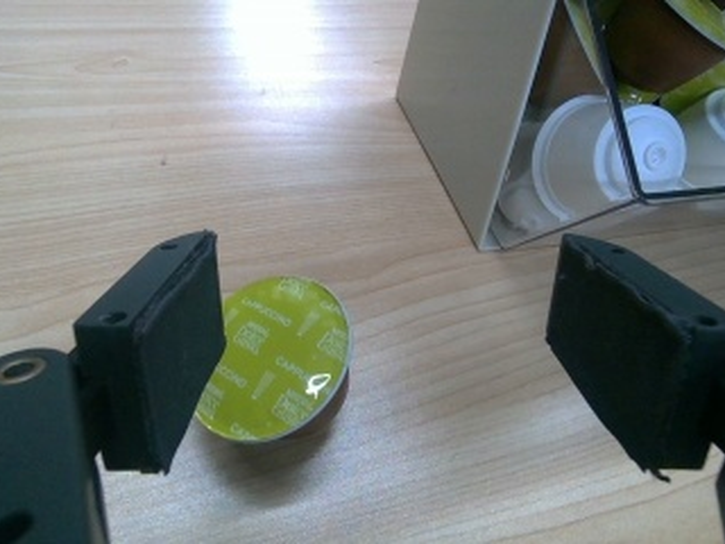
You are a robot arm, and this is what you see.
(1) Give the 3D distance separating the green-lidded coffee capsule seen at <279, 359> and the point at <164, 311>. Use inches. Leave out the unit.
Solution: 2.7
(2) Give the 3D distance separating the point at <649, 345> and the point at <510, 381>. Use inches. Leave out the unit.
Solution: 4.8
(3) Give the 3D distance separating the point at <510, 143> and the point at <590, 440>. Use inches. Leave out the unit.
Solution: 4.7
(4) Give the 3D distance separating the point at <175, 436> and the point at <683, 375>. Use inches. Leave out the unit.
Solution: 3.2
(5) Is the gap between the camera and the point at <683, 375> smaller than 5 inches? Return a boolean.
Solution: True
